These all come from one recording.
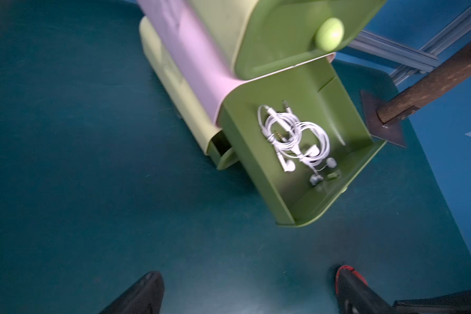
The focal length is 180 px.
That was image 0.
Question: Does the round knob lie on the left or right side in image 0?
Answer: right

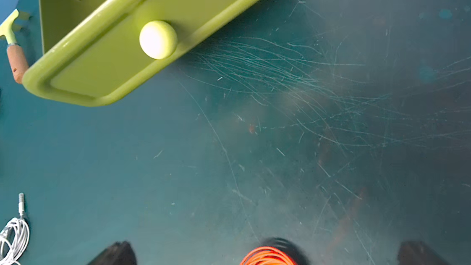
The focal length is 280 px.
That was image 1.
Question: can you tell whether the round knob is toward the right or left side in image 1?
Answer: left

